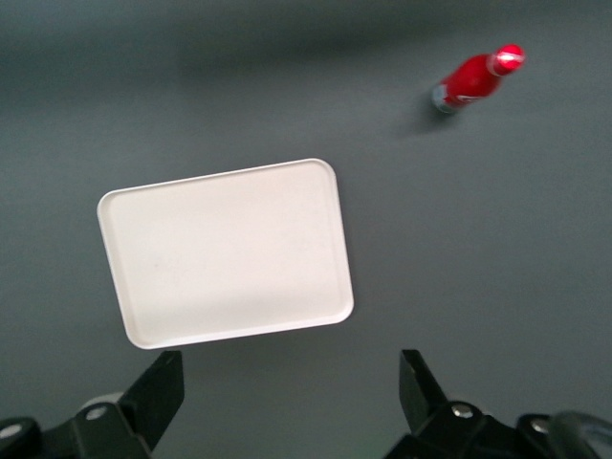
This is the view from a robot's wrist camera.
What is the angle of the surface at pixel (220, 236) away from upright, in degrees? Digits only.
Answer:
90
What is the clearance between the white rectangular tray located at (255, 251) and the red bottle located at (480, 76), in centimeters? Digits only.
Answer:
17.8
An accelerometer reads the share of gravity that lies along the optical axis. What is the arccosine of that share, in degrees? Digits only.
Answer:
8
